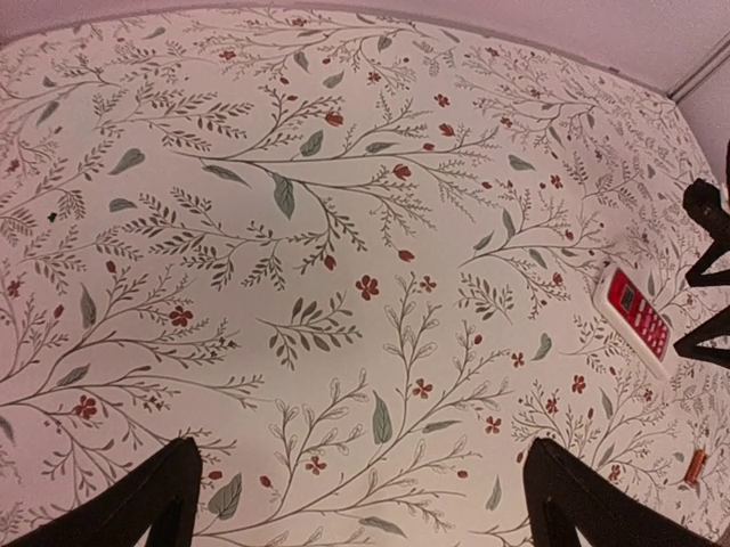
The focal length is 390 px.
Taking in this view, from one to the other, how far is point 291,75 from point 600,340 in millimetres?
371

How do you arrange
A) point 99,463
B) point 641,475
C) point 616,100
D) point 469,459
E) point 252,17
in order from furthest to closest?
point 616,100 > point 252,17 > point 641,475 > point 469,459 > point 99,463

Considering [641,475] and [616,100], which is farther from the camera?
[616,100]

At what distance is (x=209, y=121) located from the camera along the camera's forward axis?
288mm

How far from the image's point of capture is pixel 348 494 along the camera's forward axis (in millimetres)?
218

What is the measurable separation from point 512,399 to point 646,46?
0.655 metres

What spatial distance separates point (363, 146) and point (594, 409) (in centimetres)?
30.0

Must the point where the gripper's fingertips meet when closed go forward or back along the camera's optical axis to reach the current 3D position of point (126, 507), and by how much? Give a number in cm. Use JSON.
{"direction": "back", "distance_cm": 3.5}

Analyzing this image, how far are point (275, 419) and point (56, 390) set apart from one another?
15.1 cm

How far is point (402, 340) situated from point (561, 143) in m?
0.299

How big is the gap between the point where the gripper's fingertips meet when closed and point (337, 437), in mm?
148

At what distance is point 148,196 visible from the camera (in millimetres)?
254

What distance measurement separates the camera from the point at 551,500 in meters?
0.078

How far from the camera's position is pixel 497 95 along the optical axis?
1.259ft

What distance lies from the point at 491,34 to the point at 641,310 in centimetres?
38.7

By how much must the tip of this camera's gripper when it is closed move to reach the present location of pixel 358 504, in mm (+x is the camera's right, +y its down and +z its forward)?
(-2, 98, 124)

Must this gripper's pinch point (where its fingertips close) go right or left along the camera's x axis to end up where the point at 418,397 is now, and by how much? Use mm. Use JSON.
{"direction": "right", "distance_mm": 38}

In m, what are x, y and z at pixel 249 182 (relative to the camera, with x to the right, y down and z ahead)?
(-0.083, -0.063, 0.276)

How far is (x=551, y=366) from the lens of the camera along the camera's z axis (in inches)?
11.12

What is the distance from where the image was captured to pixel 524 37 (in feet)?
1.520

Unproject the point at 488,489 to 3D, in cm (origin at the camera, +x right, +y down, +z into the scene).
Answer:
(9.1, 15.8, 23.7)

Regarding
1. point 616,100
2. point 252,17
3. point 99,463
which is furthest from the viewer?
point 616,100

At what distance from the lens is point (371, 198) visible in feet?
0.968

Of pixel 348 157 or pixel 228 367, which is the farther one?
pixel 348 157

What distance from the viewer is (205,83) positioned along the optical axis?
11.83 inches

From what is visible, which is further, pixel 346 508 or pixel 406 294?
pixel 406 294

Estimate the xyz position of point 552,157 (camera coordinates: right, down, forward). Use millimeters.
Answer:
(203, -117, 369)
